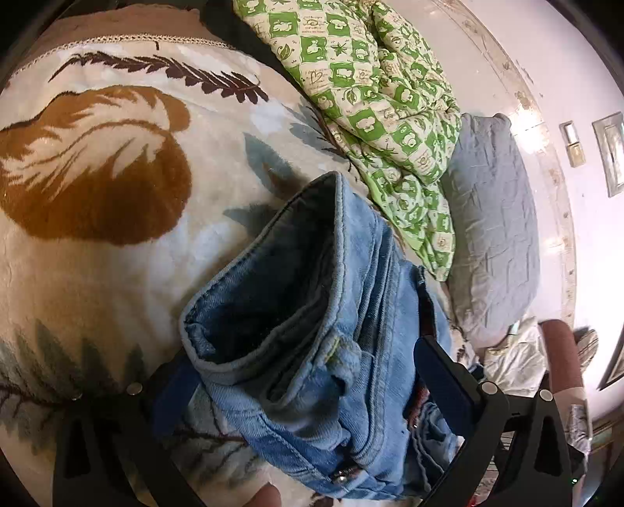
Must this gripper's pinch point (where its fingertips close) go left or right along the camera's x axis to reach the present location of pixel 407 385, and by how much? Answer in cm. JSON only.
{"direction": "right", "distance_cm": 5.8}

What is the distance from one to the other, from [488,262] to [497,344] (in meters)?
0.474

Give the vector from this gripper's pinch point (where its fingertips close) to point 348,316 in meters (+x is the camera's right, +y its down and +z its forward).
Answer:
(0.015, -0.015, -0.036)

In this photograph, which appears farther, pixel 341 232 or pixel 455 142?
pixel 455 142

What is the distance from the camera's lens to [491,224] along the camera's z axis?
0.398 m

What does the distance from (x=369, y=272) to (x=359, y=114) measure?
0.245 meters

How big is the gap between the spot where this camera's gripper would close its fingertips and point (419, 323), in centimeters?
8.0

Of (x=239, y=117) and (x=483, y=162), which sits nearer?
(x=239, y=117)

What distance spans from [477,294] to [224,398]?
1.756 ft

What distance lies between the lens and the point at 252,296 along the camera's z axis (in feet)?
0.391

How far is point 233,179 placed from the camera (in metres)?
0.139

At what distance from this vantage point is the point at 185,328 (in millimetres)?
90

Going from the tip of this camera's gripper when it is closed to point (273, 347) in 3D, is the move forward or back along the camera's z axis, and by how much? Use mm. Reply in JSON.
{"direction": "back", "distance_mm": 41}

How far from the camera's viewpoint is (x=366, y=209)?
14.7 centimetres

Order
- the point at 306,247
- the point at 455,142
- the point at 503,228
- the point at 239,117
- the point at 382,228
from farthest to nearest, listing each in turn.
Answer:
the point at 503,228
the point at 455,142
the point at 239,117
the point at 382,228
the point at 306,247

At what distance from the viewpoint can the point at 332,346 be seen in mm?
82

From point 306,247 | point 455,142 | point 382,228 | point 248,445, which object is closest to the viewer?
point 248,445

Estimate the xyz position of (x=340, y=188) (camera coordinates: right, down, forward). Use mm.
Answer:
(16, -44, 128)

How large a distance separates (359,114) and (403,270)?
0.231 meters

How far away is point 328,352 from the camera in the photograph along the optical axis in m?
0.081

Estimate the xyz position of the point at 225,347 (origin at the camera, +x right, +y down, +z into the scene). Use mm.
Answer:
(-41, 38, 107)

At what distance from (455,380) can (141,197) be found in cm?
14.9

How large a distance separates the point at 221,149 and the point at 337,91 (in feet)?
0.718

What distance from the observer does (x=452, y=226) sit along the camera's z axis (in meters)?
0.436

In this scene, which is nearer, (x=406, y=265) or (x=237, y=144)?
(x=237, y=144)

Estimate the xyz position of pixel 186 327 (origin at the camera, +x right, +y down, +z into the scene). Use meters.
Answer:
(-0.054, 0.025, 0.091)

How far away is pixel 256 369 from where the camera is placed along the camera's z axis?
8.5cm
